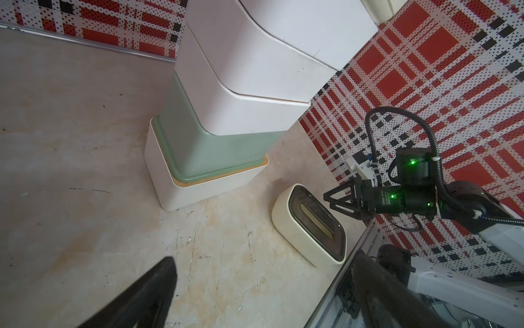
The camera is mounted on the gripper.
[request] The white bottom box located at (x=177, y=194) within 500 mm of the fingers' ends?
[reply] yes
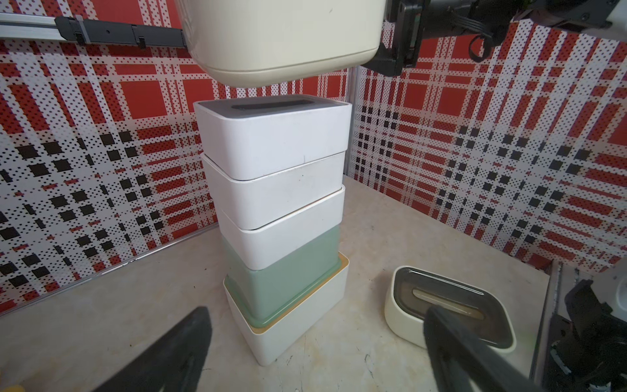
[request] The white bottom box located at (x=268, y=340) within 660 mm of the fingers' ends?
[reply] yes
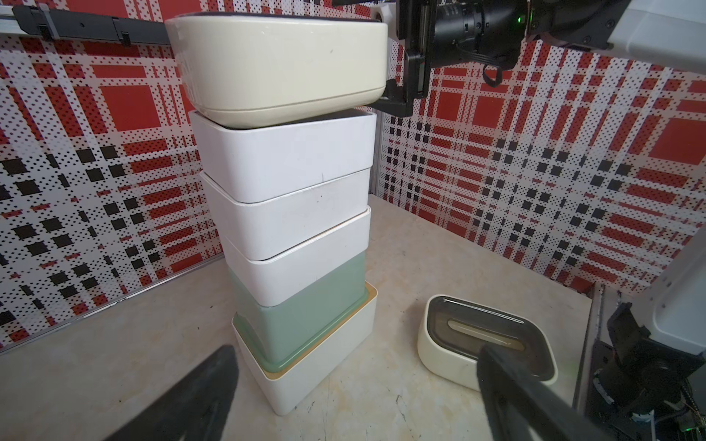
[request] The white bottom box located at (x=285, y=386) within 120 mm of the fingers' ends?
[reply] no
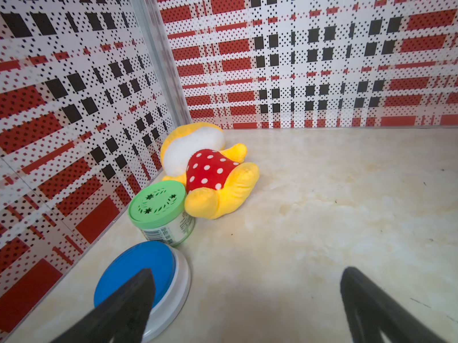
[request] The small green-lidded jar located at (x=157, y=212) within 300 mm of the fingers' ends?
[reply] yes
